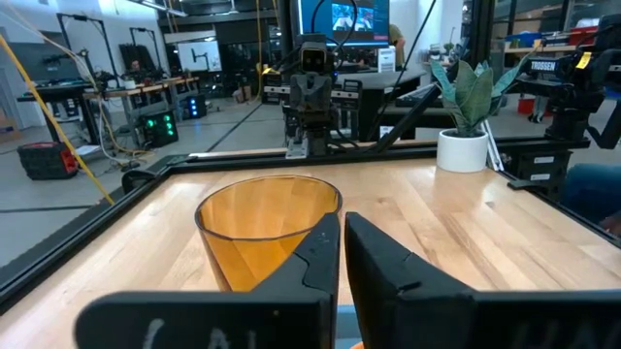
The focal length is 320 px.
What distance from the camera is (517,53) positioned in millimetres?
4229

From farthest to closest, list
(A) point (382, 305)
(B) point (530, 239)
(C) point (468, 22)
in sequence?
1. (C) point (468, 22)
2. (B) point (530, 239)
3. (A) point (382, 305)

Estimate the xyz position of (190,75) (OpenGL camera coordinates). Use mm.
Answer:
(-2015, 1690, -5148)

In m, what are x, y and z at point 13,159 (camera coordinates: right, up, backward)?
(-4.150, 0.253, -4.303)

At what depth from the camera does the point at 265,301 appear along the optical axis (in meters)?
0.035

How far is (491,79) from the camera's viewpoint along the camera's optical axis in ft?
1.841

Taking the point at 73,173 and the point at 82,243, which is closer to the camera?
the point at 82,243

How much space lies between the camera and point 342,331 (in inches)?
11.43

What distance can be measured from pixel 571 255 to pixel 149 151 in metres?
4.359

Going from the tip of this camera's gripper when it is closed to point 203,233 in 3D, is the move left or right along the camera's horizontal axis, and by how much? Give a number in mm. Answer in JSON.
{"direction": "left", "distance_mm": 70}

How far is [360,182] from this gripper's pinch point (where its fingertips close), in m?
0.539

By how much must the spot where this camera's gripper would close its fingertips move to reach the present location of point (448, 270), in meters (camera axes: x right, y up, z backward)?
(0.149, -0.091, -0.258)

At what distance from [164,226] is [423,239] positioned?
41.6cm

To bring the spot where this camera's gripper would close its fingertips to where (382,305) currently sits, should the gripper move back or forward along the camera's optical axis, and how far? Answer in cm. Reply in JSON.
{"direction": "back", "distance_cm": 4.3}

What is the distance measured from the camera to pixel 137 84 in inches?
160.59

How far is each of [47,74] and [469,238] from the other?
4607 mm

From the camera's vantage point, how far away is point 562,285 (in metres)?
0.332

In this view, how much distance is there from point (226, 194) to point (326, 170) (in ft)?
1.673

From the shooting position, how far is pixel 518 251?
39.1cm

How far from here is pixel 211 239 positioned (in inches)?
6.57

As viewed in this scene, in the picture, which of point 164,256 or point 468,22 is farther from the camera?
point 468,22

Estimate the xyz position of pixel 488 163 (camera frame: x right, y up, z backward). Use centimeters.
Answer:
(38.1, 3.1, -67.9)

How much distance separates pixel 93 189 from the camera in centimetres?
308.5

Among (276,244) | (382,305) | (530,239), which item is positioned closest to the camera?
(382,305)

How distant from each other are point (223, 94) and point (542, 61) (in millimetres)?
5251

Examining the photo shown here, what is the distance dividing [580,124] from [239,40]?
5.198m

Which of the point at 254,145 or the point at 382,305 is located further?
the point at 254,145
